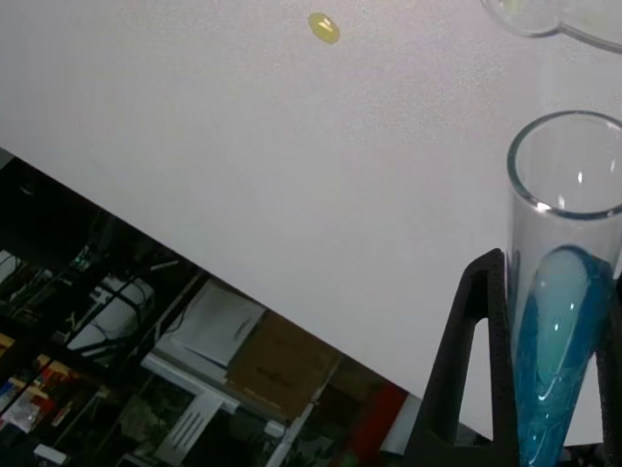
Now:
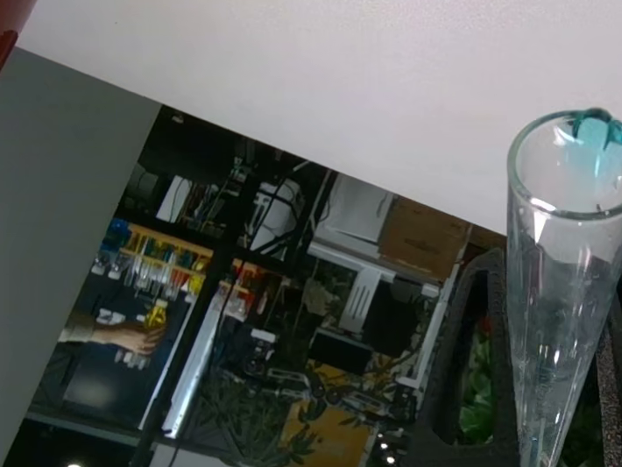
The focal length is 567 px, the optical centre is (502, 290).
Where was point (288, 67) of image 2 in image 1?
[166, 132]
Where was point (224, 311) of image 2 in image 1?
[4, 416]
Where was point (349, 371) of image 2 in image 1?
out of view
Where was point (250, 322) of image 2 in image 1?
[37, 436]
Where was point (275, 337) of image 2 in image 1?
[66, 459]
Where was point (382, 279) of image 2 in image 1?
[222, 408]
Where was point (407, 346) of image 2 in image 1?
out of view
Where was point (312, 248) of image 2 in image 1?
[148, 360]
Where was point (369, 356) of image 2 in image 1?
out of view
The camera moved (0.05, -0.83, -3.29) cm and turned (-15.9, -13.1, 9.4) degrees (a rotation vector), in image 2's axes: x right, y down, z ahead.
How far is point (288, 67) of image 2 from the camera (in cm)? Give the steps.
Same point in image 1: (166, 132)
Lens distortion: small
With the camera's turn undone = (166, 132) rotated by (15.9, 13.1, -9.4) degrees = (265, 23)
Disparity in y = 23 − 67 = -44 px
Pixels from centre = 23 − 290 = -267 px
Depth = (focal length × move down − pixels from centre × move ahead) / disparity = (567 × (-0.83) − (-267) × (-3.29)) / (-44) = (-470.61 − 878.43) / (-44) = -1349.04 / (-44) = 30.7 cm
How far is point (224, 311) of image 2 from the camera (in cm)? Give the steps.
Same point in image 1: (4, 416)
Lens distortion: too large to triangulate
Estimated depth ≈ 201.9 cm
